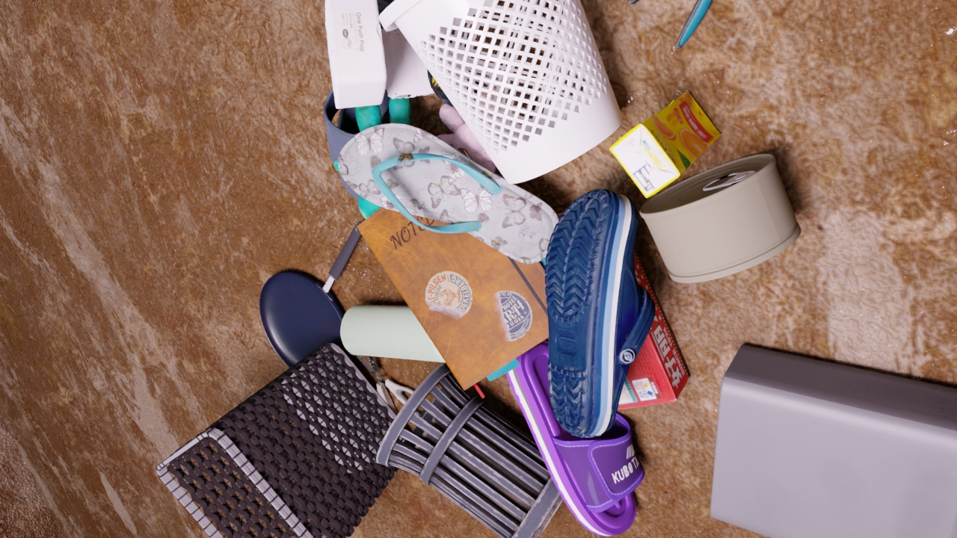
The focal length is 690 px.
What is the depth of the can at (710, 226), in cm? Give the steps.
Opposite edges: (656, 246), (787, 194)
Physical size ≈ 13.2 cm
Size in the image = √((787 − 656)² + (246 − 194)²) = 141 px
Distance = focal length × physical size ÷ size in the image = 690 × 13.2 ÷ 141 = 64.6 cm
